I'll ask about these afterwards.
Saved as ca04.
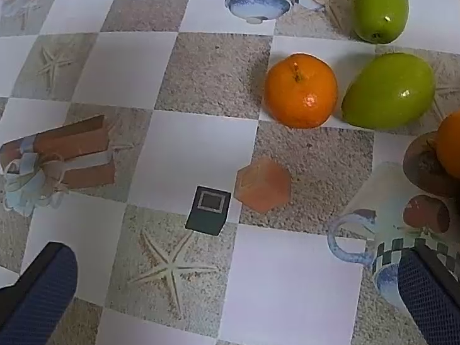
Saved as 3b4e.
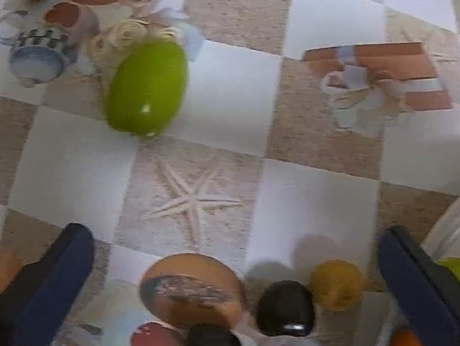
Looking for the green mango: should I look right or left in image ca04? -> right
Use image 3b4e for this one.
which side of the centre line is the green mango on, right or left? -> left
